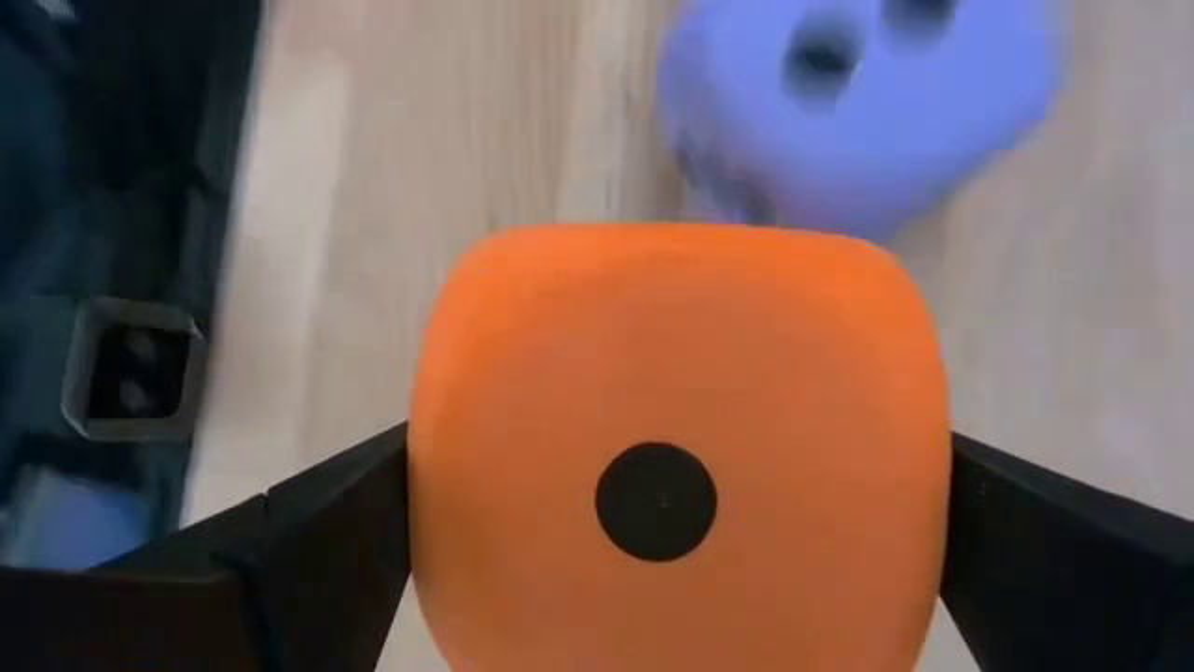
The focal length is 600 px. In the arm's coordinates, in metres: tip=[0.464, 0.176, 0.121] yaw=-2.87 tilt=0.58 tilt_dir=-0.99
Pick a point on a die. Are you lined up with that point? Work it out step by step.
Die: pixel (678, 443)
Spot straight below the gripper: (658, 441)
Error right in the image ≈ 0.006 m
Error up in the image ≈ -0.001 m
Image right, in the arm's axes = (cos(yaw), sin(yaw)) = (cos(-2.87), sin(-2.87)) = (-0.963, -0.268)
Image up, in the arm's axes = (-sin(yaw), cos(yaw)) = (0.268, -0.963)
Move = error right × image right + error up × image up = 0.006 × (-0.963, -0.268) + (-0.001) × (0.268, -0.963) = (-0.006, -0.001) m
Target = tip + move = (0.464, 0.176) + (-0.006, -0.001) = (0.458, 0.175) m
Length of the move = √((-0.006)² + (-0.001)²) = 0.006 m
Lined up (within 0.02 m)? 0.006 < 0.02, so yes
